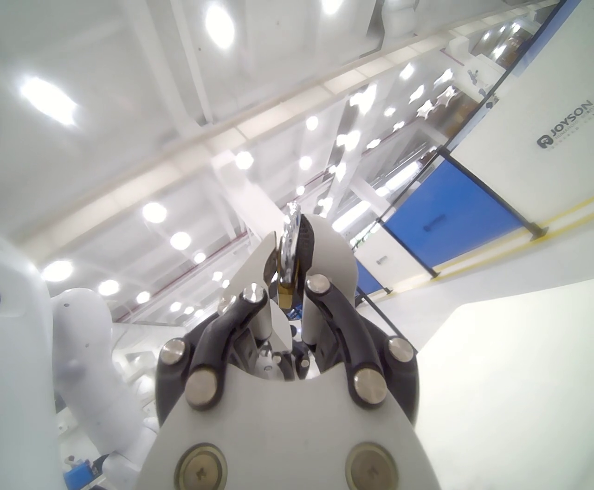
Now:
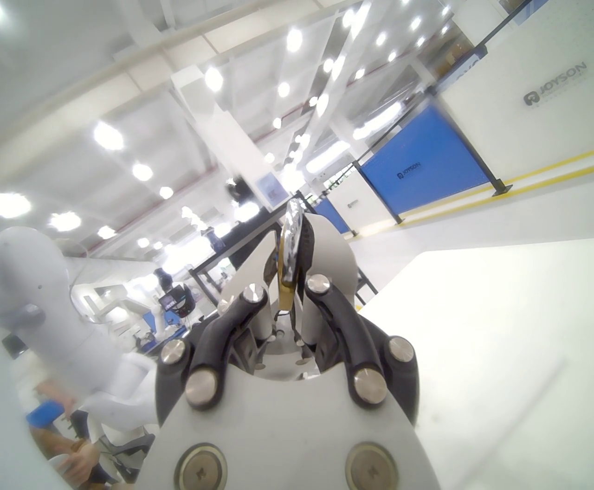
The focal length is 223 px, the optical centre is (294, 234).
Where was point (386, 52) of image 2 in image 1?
[395, 121]
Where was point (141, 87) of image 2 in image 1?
[184, 170]
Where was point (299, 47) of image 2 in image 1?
[316, 126]
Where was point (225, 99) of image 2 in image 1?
[254, 175]
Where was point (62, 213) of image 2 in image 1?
[106, 279]
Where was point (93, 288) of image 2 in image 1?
[124, 354]
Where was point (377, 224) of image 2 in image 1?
[411, 280]
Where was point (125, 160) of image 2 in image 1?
[166, 230]
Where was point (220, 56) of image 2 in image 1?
[249, 142]
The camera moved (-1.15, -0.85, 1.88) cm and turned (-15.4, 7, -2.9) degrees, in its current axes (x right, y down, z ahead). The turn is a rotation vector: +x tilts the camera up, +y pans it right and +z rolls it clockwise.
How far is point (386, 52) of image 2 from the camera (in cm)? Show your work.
In image 1: (395, 121)
Lens distortion: too large to triangulate
Depth by eye ≈ 501.9 cm
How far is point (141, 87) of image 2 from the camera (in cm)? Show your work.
In image 1: (184, 170)
Lens distortion: too large to triangulate
Depth by eye ≈ 256.3 cm
